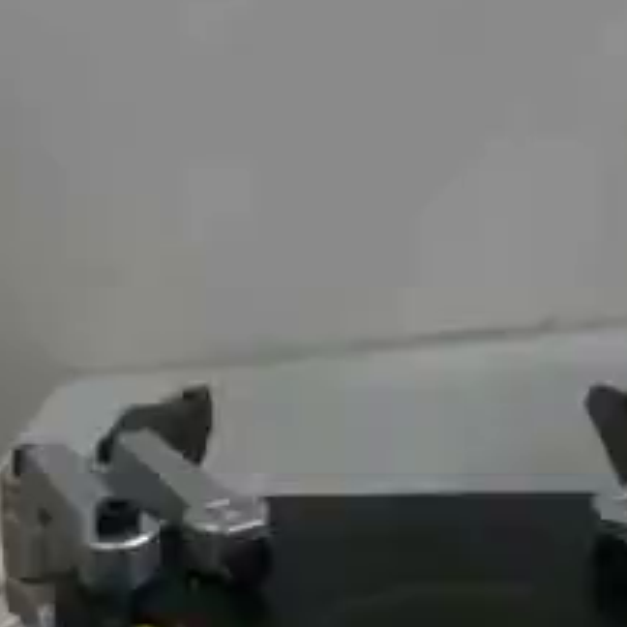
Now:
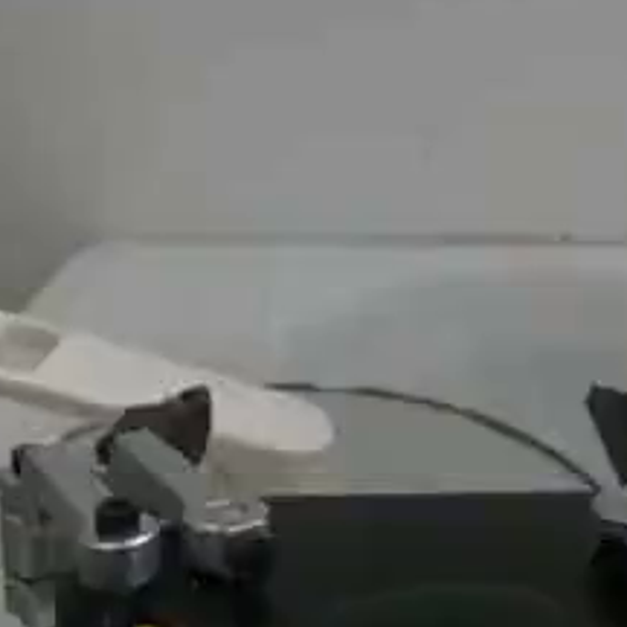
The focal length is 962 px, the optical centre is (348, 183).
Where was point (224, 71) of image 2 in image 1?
[187, 191]
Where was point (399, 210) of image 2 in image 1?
[376, 313]
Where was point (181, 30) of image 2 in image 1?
[140, 155]
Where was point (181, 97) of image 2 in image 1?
[146, 221]
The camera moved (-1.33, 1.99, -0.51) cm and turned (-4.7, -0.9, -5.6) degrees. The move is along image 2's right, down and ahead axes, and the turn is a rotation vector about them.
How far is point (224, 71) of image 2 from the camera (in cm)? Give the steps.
Same point in image 1: (187, 191)
Lens distortion: small
Without the rotation = (187, 191) rotated by (4.7, 0.9, 5.6) degrees = (206, 97)
Shift in y = 97 − 71 = 26 px
Pixels from centre = 97 − 183 = -86 px
Depth = (focal length × move down − pixels from centre × move ahead) ÷ shift = (962 × 1.99 − (-86) × (-0.51)) ÷ 26 = (1914.38 − 43.86) ÷ 26 = 1870.52 ÷ 26 = 71.9 cm
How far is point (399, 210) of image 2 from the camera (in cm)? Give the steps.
Same point in image 1: (376, 313)
Lens distortion: small
Without the rotation = (376, 313) rotated by (4.7, 0.9, 5.6) degrees = (382, 236)
Shift in y = 236 − 210 = 26 px
Pixels from centre = 236 − 183 = 53 px
Depth = (focal length × move down − pixels from centre × move ahead) ÷ shift = (962 × 1.99 − 53 × (-0.51)) ÷ 26 = (1914.38 − (-27.03)) ÷ 26 = 1941.41 ÷ 26 = 74.7 cm
